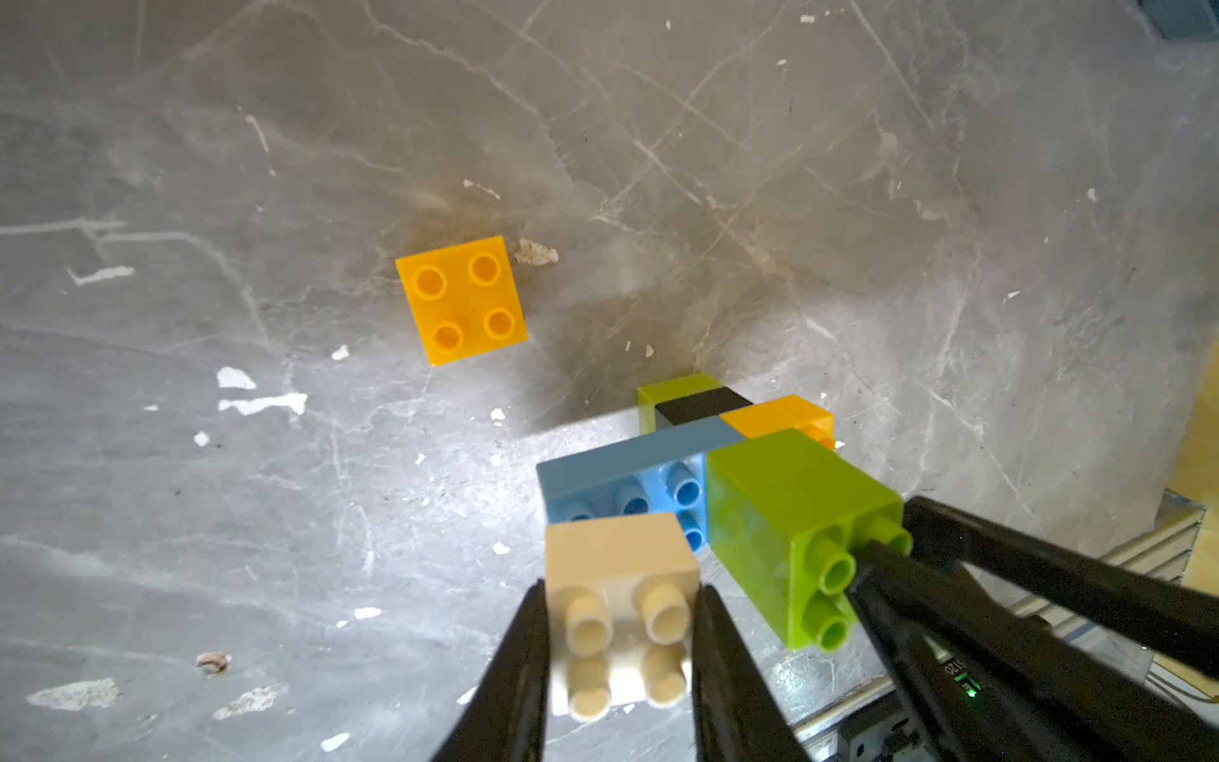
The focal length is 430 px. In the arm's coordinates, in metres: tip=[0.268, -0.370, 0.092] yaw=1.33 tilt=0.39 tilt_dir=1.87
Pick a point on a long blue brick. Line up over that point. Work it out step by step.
Long blue brick: pixel (640, 474)
Spot straight below the gripper: (612, 613)
Offset right in the picture ~ 0.018 m
Offset up in the picture ~ 0.015 m
Picture right, in the arm's axes = (cos(yaw), sin(yaw)) = (cos(1.33), sin(1.33)) = (0.238, 0.971)
Picture up, in the arm's axes = (-sin(yaw), cos(yaw)) = (-0.971, 0.238)
Move = offset right * picture right + offset up * picture up = 0.018 * (0.238, 0.971) + 0.015 * (-0.971, 0.238) = (-0.010, 0.021) m
New position = tip + move = (0.268, -0.370) + (-0.010, 0.021) = (0.258, -0.349) m
Distance to move = sqrt((-0.010)**2 + 0.021**2) = 0.023 m
Lined up before moving (within 0.02 m)? 0.023 >= 0.02, so no
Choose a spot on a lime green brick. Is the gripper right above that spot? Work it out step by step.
Lime green brick: pixel (797, 506)
Spot straight below the gripper: (612, 613)
Offset right in the picture ~ 0.044 m
Offset up in the picture ~ 0.019 m
Picture right, in the arm's axes = (cos(yaw), sin(yaw)) = (cos(1.33), sin(1.33)) = (0.238, 0.971)
Picture up, in the arm's axes = (-sin(yaw), cos(yaw)) = (-0.971, 0.238)
Move = offset right * picture right + offset up * picture up = 0.044 * (0.238, 0.971) + 0.019 * (-0.971, 0.238) = (-0.008, 0.047) m
New position = tip + move = (0.268, -0.370) + (-0.008, 0.047) = (0.260, -0.323) m
Distance to move = sqrt((-0.008)**2 + 0.047**2) = 0.048 m
Lined up (within 0.02 m)? 0.048 >= 0.02, so no
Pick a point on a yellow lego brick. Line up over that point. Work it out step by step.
Yellow lego brick: pixel (459, 284)
Spot straight below the gripper: (612, 613)
Offset right in the picture ~ -0.026 m
Offset up in the picture ~ 0.064 m
Picture right, in the arm's axes = (cos(yaw), sin(yaw)) = (cos(1.33), sin(1.33)) = (0.238, 0.971)
Picture up, in the arm's axes = (-sin(yaw), cos(yaw)) = (-0.971, 0.238)
Move = offset right * picture right + offset up * picture up = -0.026 * (0.238, 0.971) + 0.064 * (-0.971, 0.238) = (-0.068, -0.010) m
New position = tip + move = (0.268, -0.370) + (-0.068, -0.010) = (0.200, -0.380) m
Distance to move = sqrt((-0.068)**2 + (-0.010)**2) = 0.069 m
Lined up before moving (within 0.02 m)? 0.069 >= 0.02, so no
